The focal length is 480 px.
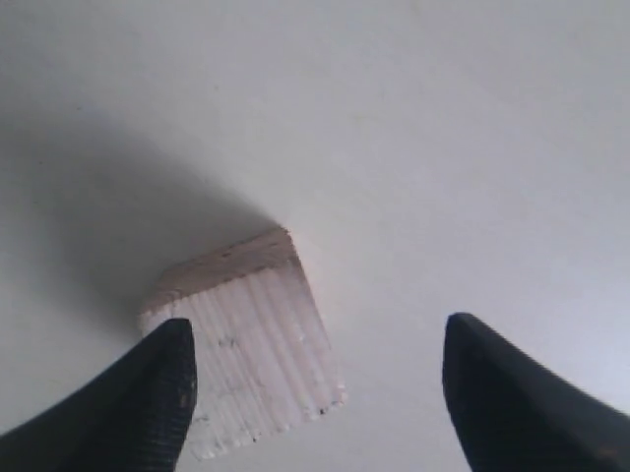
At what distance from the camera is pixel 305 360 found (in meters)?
0.149

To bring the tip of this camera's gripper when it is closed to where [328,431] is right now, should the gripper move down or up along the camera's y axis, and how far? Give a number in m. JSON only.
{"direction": "down", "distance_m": 0.059}

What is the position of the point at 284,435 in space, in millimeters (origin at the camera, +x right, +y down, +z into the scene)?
(-12, 93, 208)

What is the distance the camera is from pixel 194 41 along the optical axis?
0.178 m

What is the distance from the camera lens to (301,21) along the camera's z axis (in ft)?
0.599

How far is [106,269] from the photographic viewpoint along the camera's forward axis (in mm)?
186

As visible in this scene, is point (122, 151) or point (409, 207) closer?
point (122, 151)

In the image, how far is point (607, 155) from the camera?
0.690 ft

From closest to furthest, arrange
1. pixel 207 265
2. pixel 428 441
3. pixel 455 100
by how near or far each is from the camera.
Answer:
pixel 207 265
pixel 455 100
pixel 428 441

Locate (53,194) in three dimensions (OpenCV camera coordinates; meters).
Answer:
(-0.095, -0.008, 0.178)

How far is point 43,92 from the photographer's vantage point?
17.2 centimetres

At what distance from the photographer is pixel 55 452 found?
0.066 meters

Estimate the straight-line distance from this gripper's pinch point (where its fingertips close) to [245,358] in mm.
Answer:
36

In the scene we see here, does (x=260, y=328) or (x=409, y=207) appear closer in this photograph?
(x=260, y=328)

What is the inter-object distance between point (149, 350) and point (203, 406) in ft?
0.190

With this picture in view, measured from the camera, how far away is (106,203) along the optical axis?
0.182 metres

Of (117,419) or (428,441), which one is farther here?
(428,441)

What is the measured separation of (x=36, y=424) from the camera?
74 mm

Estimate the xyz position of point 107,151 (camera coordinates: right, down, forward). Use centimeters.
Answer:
(-7.5, -2.3, 17.9)

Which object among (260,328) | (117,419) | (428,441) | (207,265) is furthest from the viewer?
(428,441)

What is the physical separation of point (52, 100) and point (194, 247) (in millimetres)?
72

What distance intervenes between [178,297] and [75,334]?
7.2cm

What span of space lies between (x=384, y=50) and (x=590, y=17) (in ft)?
0.289

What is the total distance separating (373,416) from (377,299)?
5.3 centimetres

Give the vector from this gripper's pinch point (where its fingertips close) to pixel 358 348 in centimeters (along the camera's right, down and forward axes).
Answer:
(1.8, 2.3, 8.6)

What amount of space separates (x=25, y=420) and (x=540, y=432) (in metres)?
0.193

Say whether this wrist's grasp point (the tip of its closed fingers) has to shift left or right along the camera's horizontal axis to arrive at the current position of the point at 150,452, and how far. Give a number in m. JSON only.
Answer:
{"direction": "left", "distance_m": 0.032}
